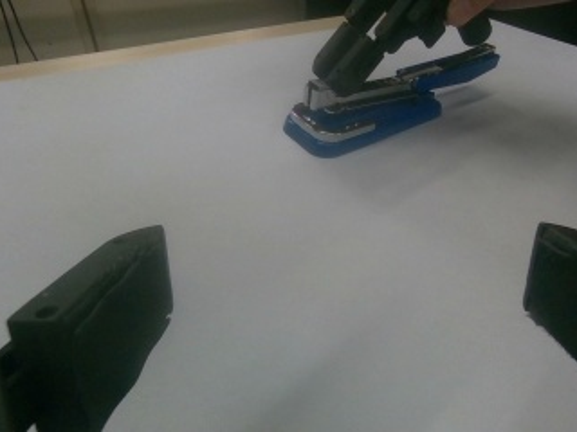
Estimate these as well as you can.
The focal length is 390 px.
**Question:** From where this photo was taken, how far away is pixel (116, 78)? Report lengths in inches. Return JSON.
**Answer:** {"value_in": 14.0}

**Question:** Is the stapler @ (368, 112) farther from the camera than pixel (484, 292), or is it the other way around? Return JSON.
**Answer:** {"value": "stapler @ (368, 112)"}

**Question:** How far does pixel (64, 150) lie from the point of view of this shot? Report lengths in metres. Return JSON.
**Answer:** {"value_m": 0.271}

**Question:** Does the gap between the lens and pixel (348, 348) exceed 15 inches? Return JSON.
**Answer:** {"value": false}

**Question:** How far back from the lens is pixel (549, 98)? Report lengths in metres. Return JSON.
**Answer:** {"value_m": 0.369}

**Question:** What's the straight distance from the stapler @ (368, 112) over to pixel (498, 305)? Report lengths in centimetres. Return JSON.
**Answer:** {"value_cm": 16.7}

